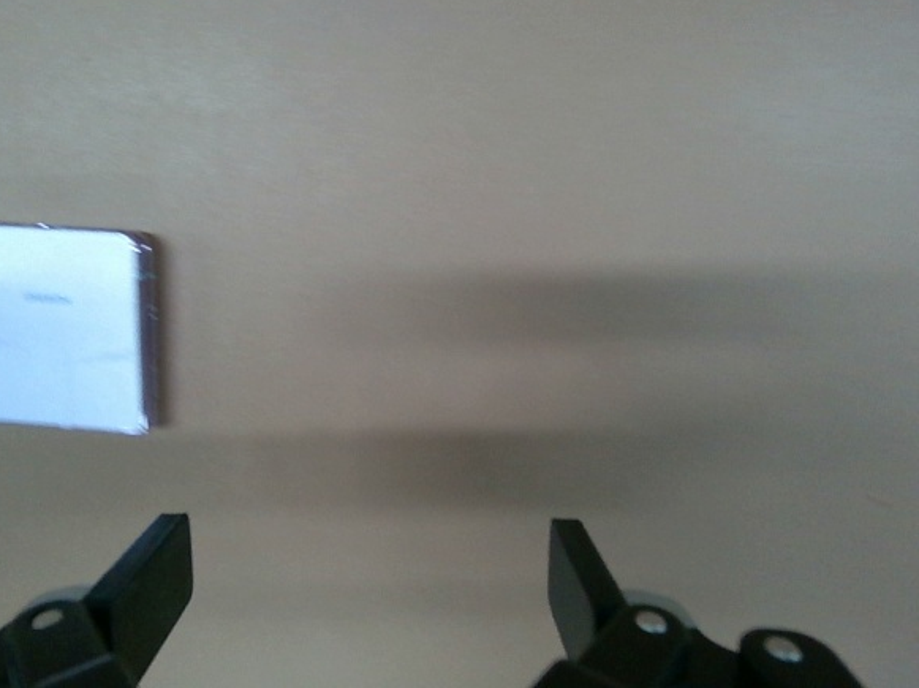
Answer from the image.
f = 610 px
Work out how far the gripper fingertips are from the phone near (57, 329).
17.4 cm

